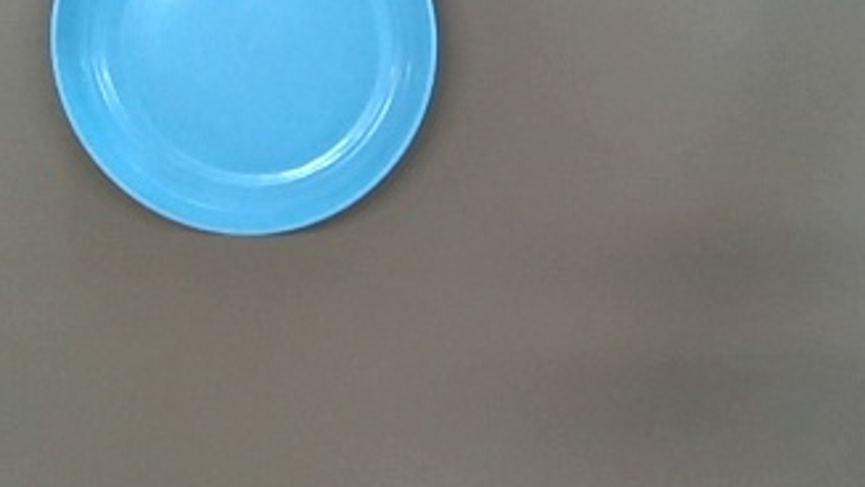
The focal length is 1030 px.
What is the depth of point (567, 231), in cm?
56.9
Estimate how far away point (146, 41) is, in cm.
54.7
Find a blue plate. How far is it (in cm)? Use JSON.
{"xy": [247, 25], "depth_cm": 54.7}
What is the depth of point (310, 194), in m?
0.55
